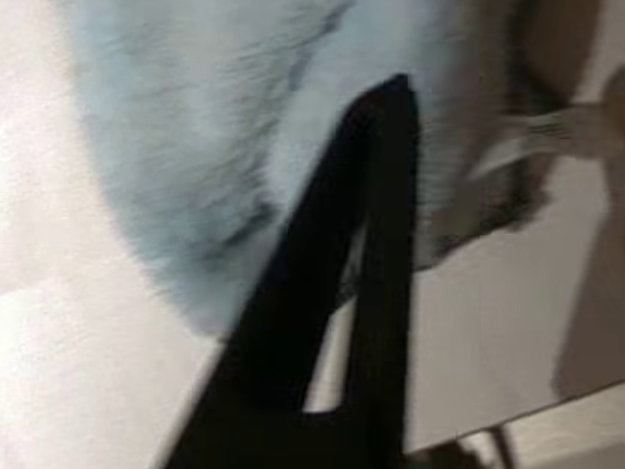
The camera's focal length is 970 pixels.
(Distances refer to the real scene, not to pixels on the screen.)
Straight-line distance, the spot at pixel (624, 247) to the spot at pixel (213, 286)? Answer in a sentence. Answer: I'd say 97 mm.
By what amount is the spot at pixel (48, 414) deeper than the spot at pixel (624, 247)? Tell me briefly. Answer: by 37 mm
Work out which of the spot at pixel (213, 286) and the spot at pixel (81, 457) is closer to the camera. Tell me briefly. Answer: The spot at pixel (213, 286), by the look of it.
